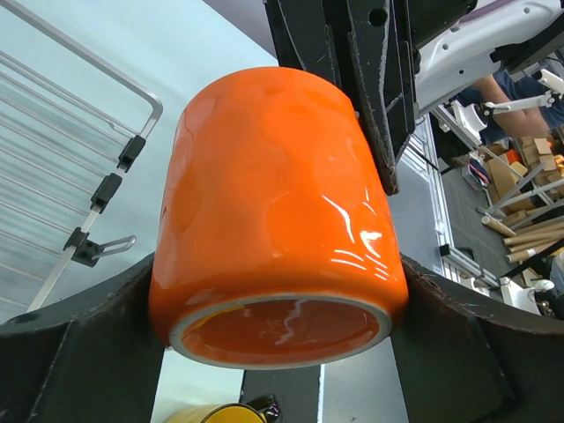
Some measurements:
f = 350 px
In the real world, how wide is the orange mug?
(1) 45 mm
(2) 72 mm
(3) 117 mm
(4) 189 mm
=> (2)
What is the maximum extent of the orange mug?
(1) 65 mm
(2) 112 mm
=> (2)
